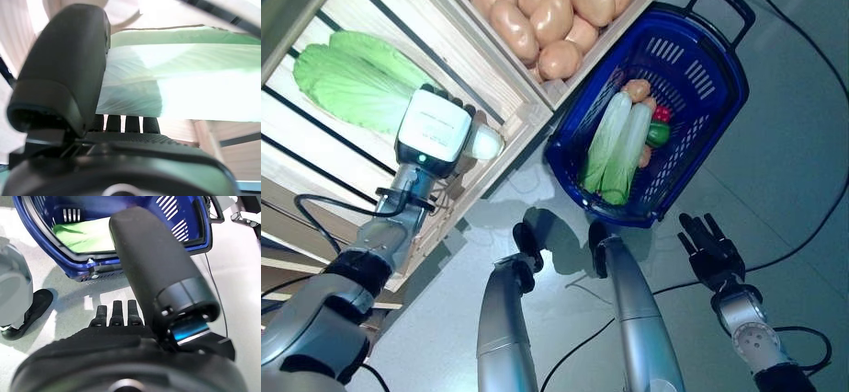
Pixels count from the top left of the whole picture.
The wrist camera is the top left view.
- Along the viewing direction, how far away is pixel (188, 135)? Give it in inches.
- That's 11.8 in.
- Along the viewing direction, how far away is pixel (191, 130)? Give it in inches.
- That's 11.9 in.
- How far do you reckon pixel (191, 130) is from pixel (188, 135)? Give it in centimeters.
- About 1.3 cm, straight-line.
